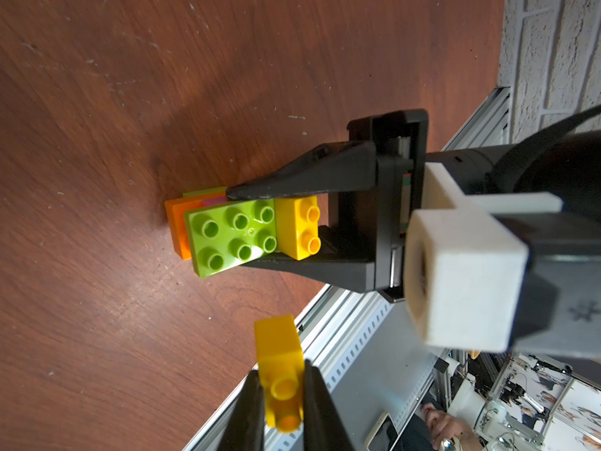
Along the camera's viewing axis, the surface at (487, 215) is eight centimetres out.
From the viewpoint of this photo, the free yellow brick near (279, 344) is eight centimetres away.
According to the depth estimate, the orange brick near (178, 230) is fifteen centimetres from the camera.
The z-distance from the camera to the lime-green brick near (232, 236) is fourteen centimetres.
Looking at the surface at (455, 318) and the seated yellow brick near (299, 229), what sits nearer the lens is the surface at (455, 318).
